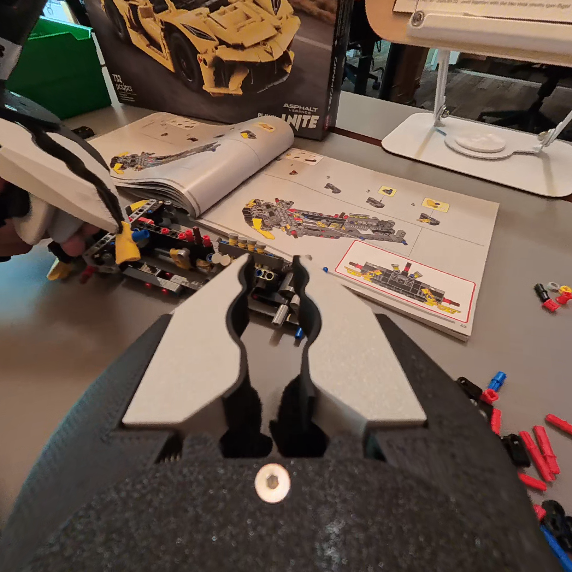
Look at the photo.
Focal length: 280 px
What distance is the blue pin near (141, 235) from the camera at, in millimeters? 157 millimeters
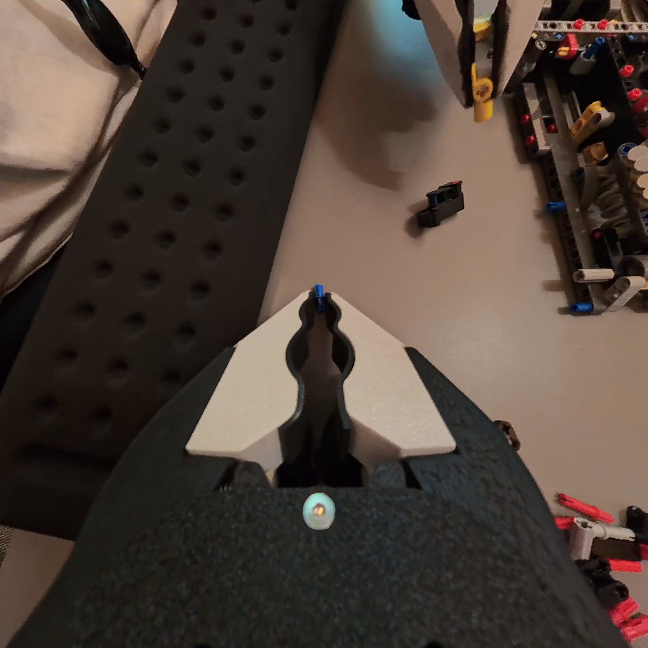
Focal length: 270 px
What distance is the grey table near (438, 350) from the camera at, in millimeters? 151 millimeters
